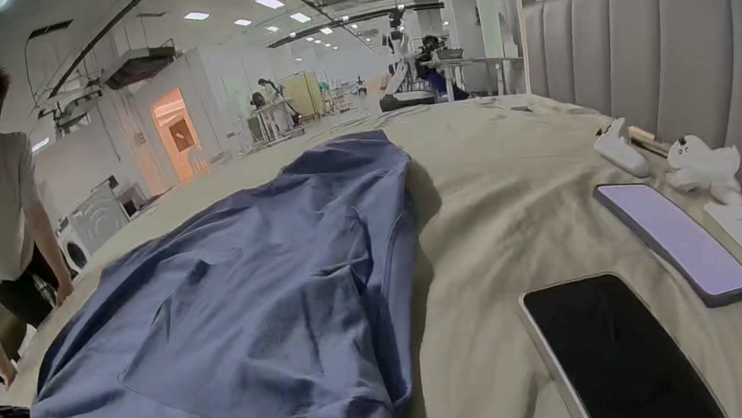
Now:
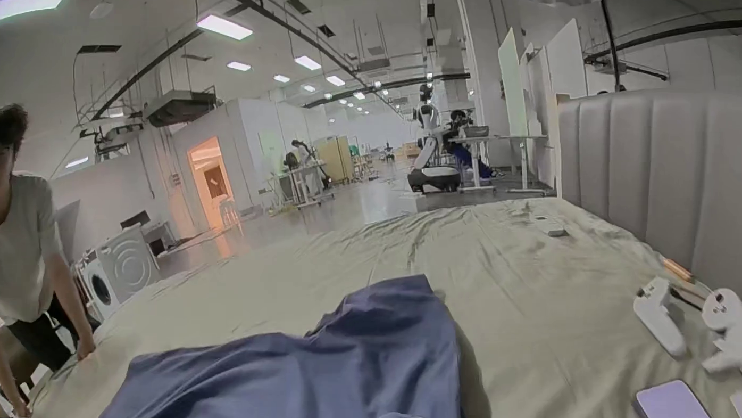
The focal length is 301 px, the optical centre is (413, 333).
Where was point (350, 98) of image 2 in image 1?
[317, 34]
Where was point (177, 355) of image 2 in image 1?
[144, 247]
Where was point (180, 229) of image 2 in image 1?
[150, 187]
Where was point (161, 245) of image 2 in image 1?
[133, 206]
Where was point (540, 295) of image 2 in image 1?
[497, 139]
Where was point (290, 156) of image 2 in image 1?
[257, 96]
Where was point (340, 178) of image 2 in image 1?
[310, 114]
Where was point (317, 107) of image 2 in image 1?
[282, 47]
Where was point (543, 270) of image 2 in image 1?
[502, 128]
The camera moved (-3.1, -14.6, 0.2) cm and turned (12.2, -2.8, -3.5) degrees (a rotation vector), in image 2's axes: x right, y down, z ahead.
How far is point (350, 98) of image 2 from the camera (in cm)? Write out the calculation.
Same point in image 1: (317, 34)
Lens distortion: too large to triangulate
Estimated depth ~ 575.8 cm
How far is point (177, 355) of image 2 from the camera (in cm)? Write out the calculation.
Same point in image 1: (144, 247)
Lens distortion: too large to triangulate
Estimated depth ~ 45.7 cm
